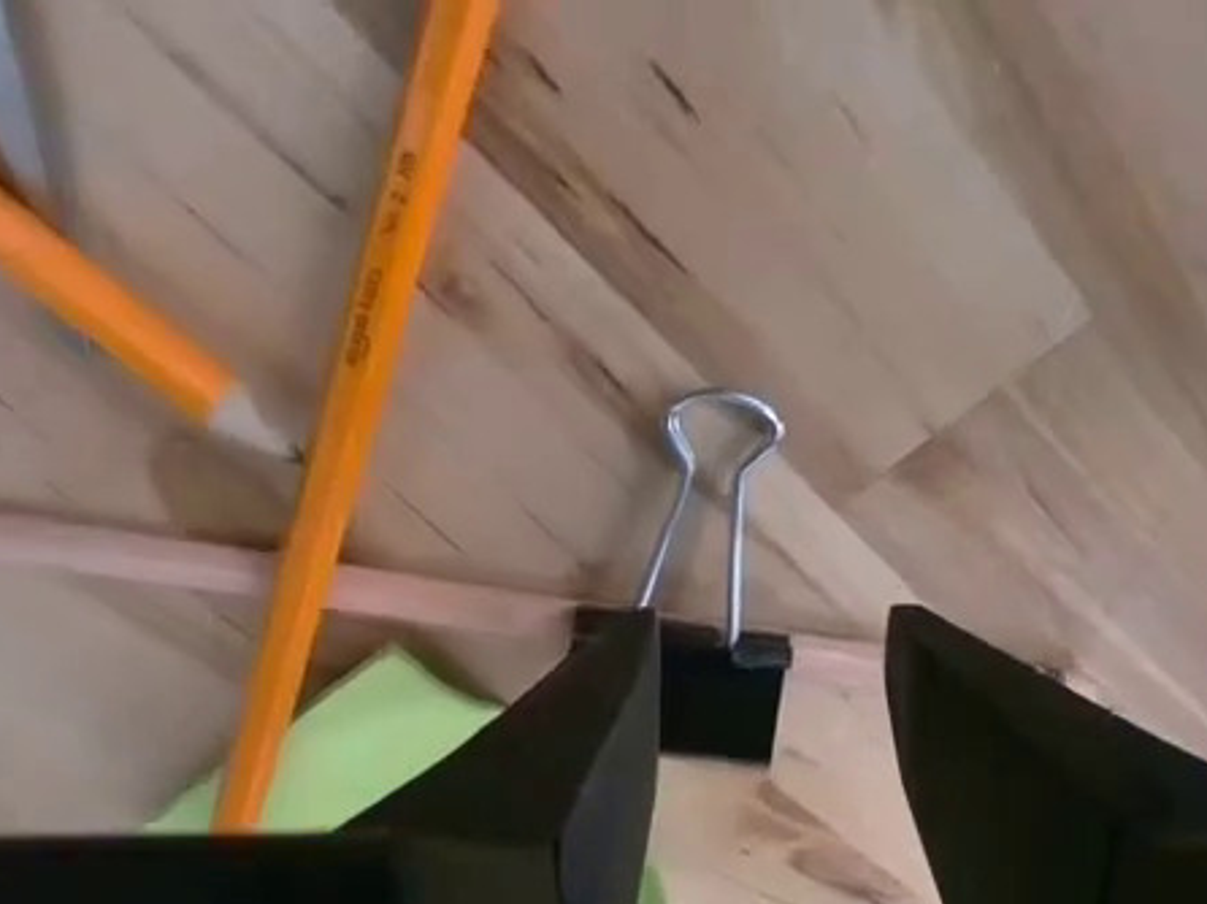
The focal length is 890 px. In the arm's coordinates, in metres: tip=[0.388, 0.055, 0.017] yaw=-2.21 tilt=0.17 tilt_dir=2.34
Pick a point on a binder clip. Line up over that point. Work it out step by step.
Binder clip: at (723, 664)
Going straight down, the gripper lands at: (772, 523)
Offset right in the image ≈ -0.008 m
Offset up in the image ≈ -0.020 m
Image right, in the arm's axes = (cos(yaw), sin(yaw)) = (cos(-2.21), sin(-2.21)) = (-0.597, -0.803)
Image up, in the arm's axes = (-sin(yaw), cos(yaw)) = (0.803, -0.597)
Move = offset right * image right + offset up * image up = -0.008 * (-0.597, -0.803) + (-0.020) * (0.803, -0.597) = (-0.011, 0.018) m
Goal = tip + move = (0.388, 0.055) + (-0.011, 0.018) = (0.377, 0.073) m
Distance to move = sqrt((-0.011)^2 + 0.018^2) = 0.021 m
Lined up already (within 0.02 m)? 0.021 >= 0.02, so no
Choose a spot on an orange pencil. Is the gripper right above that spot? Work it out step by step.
Orange pencil: at (266, 729)
Going straight down, the gripper lands at: (772, 523)
Offset right in the image ≈ -0.078 m
Offset up in the image ≈ -0.029 m
Image right, in the arm's axes = (cos(yaw), sin(yaw)) = (cos(-2.21), sin(-2.21)) = (-0.597, -0.803)
Image up, in the arm's axes = (-sin(yaw), cos(yaw)) = (0.803, -0.597)
Move = offset right * image right + offset up * image up = -0.078 * (-0.597, -0.803) + (-0.029) * (0.803, -0.597) = (0.023, 0.080) m
Goal = tip + move = (0.388, 0.055) + (0.023, 0.080) = (0.411, 0.135) m
Distance to move = sqrt(0.023^2 + 0.080^2) = 0.083 m
Lined up (within 0.02 m)? 0.083 >= 0.02, so no
